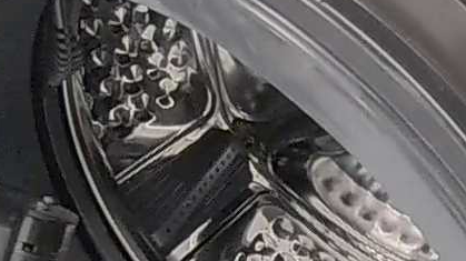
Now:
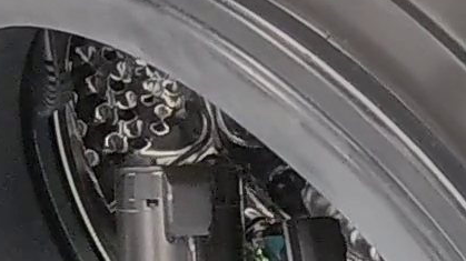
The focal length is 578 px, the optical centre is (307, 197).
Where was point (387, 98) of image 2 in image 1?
[399, 50]
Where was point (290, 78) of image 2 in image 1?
[307, 31]
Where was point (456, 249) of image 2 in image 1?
[464, 196]
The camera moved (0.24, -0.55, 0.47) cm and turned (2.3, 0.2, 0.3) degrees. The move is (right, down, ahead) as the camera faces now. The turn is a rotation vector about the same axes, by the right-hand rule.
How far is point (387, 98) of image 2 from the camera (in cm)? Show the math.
In image 1: (399, 50)
Lens distortion: small
Without the rotation = (399, 50) rotated by (-2.3, -0.2, -0.3) degrees = (395, 74)
Parallax in y = 74 − 98 = -24 px
Pixels from centre = 74 − 197 = -123 px
Depth = (focal length × move down − pixels from centre × move ahead) / parallax = (578 × (-0.55) − (-123) × 0.47) / (-24) = (-317.9 − (-57.81)) / (-24) = -260.09 / (-24) = 10.8 cm
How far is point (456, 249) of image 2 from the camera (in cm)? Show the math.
In image 1: (464, 196)
Lens distortion: small
Without the rotation = (464, 196) rotated by (-2.3, -0.2, -0.3) degrees = (462, 218)
Parallax in y = 218 − 249 = -31 px
Pixels from centre = 218 − 197 = 21 px
Depth = (focal length × move down − pixels from centre × move ahead) / parallax = (578 × (-0.55) − 21 × 0.47) / (-31) = (-317.9 − 9.87) / (-31) = -327.77 / (-31) = 10.6 cm
